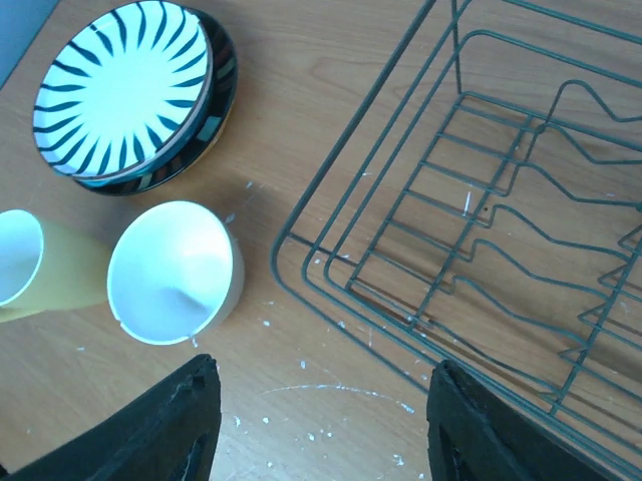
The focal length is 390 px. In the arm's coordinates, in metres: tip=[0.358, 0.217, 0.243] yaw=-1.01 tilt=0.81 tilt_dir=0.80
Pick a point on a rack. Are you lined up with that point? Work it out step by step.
Rack: at (483, 229)
Where the gripper would land if lowered vertically: (401, 360)
Gap right in the picture ≈ 0.073 m
Gap up in the picture ≈ 0.101 m
Picture right, in the arm's axes = (cos(yaw), sin(yaw)) = (cos(-1.01), sin(-1.01)) = (0.532, -0.847)
Picture up, in the arm's axes = (-sin(yaw), cos(yaw)) = (0.847, 0.532)
Move = gap right × picture right + gap up × picture up = 0.073 × (0.532, -0.847) + 0.101 × (0.847, 0.532) = (0.124, -0.008) m
Target = tip + move = (0.358, 0.217) + (0.124, -0.008) = (0.482, 0.209) m
Distance to move = √(0.124² + (-0.008)²) = 0.124 m
Lined up (within 0.02 m)? 0.124 ≥ 0.02, so no
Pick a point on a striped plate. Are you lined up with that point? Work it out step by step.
Striped plate: at (121, 87)
Where the gripper would land if lowered vertically: (401, 360)
Gap right in the picture ≈ -0.256 m
Gap up in the picture ≈ 0.266 m
Picture right, in the arm's axes = (cos(yaw), sin(yaw)) = (cos(-1.01), sin(-1.01)) = (0.532, -0.847)
Picture up, in the arm's axes = (-sin(yaw), cos(yaw)) = (0.847, 0.532)
Move = gap right × picture right + gap up × picture up = -0.256 × (0.532, -0.847) + 0.266 × (0.847, 0.532) = (0.089, 0.358) m
Target = tip + move = (0.358, 0.217) + (0.089, 0.358) = (0.447, 0.575) m
Distance to move = √(0.089² + 0.358²) = 0.369 m
Lined up (within 0.02 m)? 0.369 ≥ 0.02, so no
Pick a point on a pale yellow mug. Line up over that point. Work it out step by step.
Pale yellow mug: at (54, 266)
Where the gripper would land if lowered vertically: (401, 360)
Gap right in the picture ≈ -0.264 m
Gap up in the picture ≈ 0.075 m
Picture right, in the arm's axes = (cos(yaw), sin(yaw)) = (cos(-1.01), sin(-1.01)) = (0.532, -0.847)
Picture up, in the arm's axes = (-sin(yaw), cos(yaw)) = (0.847, 0.532)
Move = gap right × picture right + gap up × picture up = -0.264 × (0.532, -0.847) + 0.075 × (0.847, 0.532) = (-0.077, 0.264) m
Target = tip + move = (0.358, 0.217) + (-0.077, 0.264) = (0.281, 0.481) m
Distance to move = √((-0.077)² + 0.264²) = 0.275 m
Lined up to begin with (within 0.02 m)? 0.275 ≥ 0.02, so no
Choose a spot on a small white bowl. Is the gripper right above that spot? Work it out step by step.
Small white bowl: at (177, 271)
Where the gripper would land if lowered vertically: (401, 360)
Gap right in the picture ≈ -0.201 m
Gap up in the picture ≈ 0.082 m
Picture right, in the arm's axes = (cos(yaw), sin(yaw)) = (cos(-1.01), sin(-1.01)) = (0.532, -0.847)
Picture up, in the arm's axes = (-sin(yaw), cos(yaw)) = (0.847, 0.532)
Move = gap right × picture right + gap up × picture up = -0.201 × (0.532, -0.847) + 0.082 × (0.847, 0.532) = (-0.037, 0.214) m
Target = tip + move = (0.358, 0.217) + (-0.037, 0.214) = (0.321, 0.431) m
Distance to move = √((-0.037)² + 0.214²) = 0.217 m
Lined up (within 0.02 m)? 0.217 ≥ 0.02, so no
